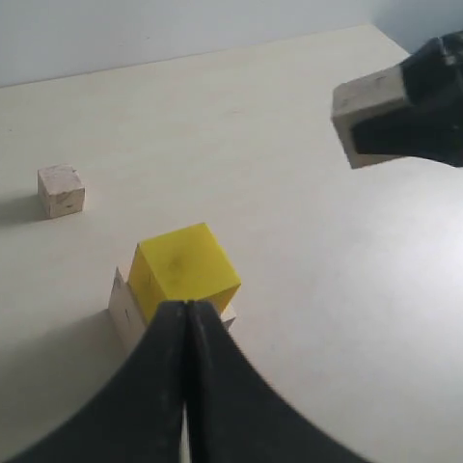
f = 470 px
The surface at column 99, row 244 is 0.0 centimetres above the table.
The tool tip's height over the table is 32.4 centimetres.
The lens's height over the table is 43.3 centimetres.
